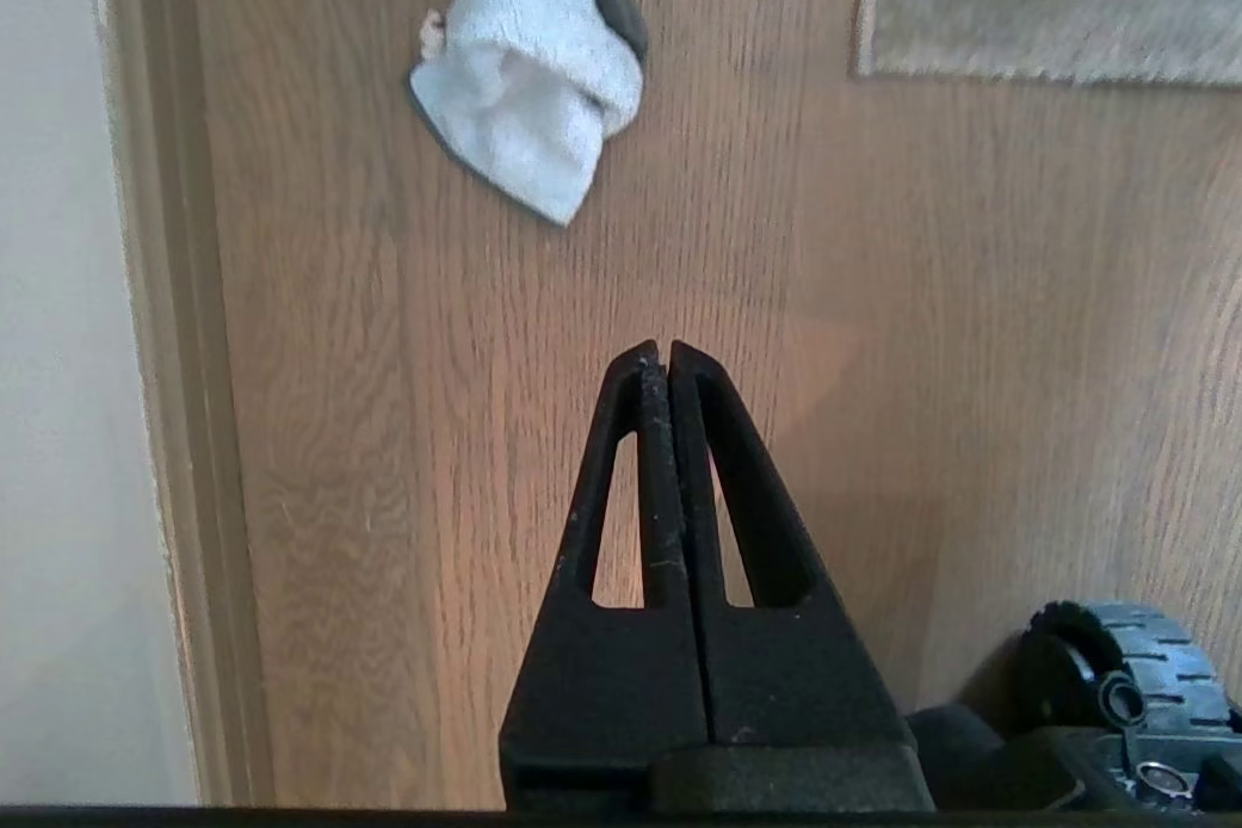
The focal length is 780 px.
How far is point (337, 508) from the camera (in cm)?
55.3
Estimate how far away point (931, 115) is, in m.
0.479
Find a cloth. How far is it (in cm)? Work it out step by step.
Location: (530, 84)
Edge pixels: (444, 19), (622, 128)
Size in the image = √((622 - 444)² + (128 - 19)²) = 209 px
True size ≈ 11.6 cm
Depth = focal length · true size / size in the image = 780 · 11.6 / 209 = 43.3 cm
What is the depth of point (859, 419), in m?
0.532
